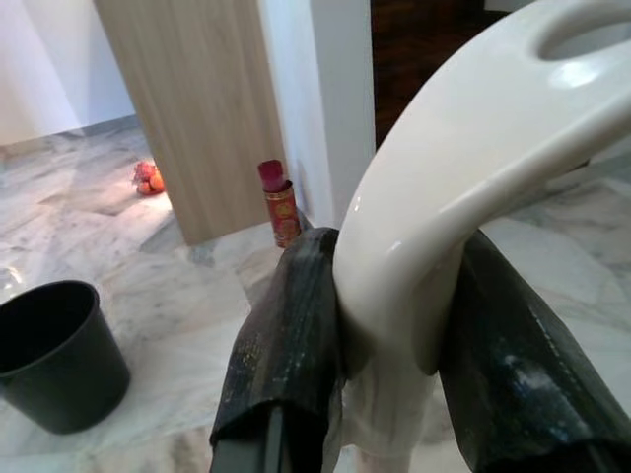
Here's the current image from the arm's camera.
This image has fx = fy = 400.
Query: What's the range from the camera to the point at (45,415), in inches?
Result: 34.7 inches
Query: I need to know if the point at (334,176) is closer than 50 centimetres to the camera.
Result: no
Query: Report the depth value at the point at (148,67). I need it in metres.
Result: 1.204 metres
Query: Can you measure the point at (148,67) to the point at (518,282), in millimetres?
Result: 1359 millimetres
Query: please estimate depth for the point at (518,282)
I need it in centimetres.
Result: 6.5 centimetres
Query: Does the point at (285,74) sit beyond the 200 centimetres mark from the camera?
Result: no
